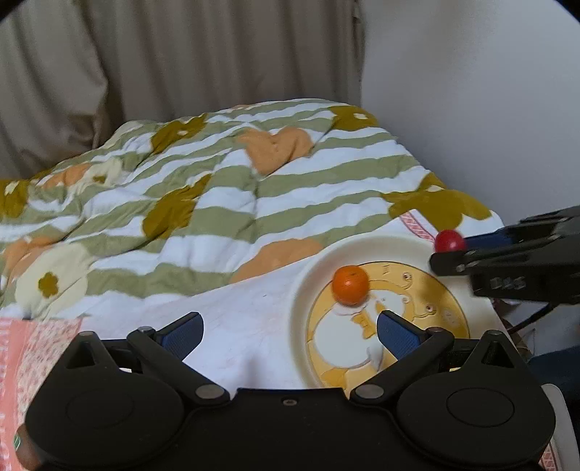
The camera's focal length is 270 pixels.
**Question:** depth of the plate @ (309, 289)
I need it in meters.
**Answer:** 0.241

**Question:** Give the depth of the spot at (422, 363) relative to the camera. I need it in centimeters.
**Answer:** 7.3

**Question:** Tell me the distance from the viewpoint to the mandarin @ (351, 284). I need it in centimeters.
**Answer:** 23.4

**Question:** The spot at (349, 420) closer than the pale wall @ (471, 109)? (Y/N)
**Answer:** Y

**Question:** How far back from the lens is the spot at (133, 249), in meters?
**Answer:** 0.558

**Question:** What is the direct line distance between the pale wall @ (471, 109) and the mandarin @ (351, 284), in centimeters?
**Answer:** 74.1

